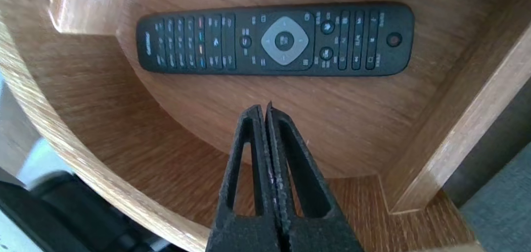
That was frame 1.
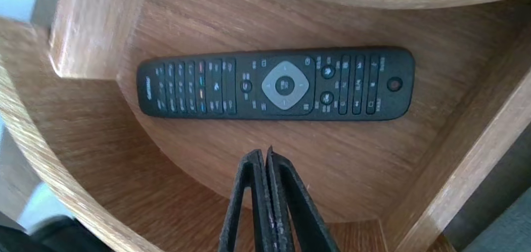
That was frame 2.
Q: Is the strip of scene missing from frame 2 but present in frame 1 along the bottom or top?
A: Bottom
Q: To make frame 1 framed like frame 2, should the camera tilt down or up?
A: Up
